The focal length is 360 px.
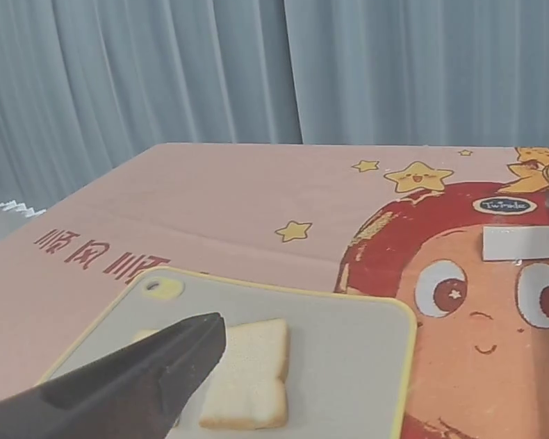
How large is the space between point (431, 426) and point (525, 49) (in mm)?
904

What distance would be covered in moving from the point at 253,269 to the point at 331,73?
815 millimetres

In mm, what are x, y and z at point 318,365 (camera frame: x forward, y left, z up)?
(233, -24, -94)

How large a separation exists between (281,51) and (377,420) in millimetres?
1029

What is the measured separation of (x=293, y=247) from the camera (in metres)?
0.35

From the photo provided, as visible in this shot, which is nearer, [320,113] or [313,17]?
[313,17]

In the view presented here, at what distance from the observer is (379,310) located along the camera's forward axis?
0.26 meters

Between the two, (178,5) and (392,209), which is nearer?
(392,209)

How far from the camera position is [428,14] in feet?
2.51

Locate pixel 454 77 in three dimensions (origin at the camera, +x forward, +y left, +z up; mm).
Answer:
(817, -461, 372)

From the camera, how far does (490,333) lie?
0.21 m

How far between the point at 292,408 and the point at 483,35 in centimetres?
91.2

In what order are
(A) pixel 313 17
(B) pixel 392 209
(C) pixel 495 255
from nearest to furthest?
(C) pixel 495 255 → (B) pixel 392 209 → (A) pixel 313 17

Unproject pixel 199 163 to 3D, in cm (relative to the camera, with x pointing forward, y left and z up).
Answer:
(59.5, 12.3, 8.6)

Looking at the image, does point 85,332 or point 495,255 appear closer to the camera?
point 495,255

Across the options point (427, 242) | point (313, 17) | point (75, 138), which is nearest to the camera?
point (427, 242)

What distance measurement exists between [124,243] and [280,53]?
2.641ft

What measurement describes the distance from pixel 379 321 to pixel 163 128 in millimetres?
1396

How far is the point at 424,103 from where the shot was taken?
909 millimetres

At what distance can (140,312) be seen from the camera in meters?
0.32

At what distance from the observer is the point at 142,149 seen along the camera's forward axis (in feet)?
5.24

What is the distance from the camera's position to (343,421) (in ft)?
0.64

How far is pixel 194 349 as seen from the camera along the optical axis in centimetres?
9.8
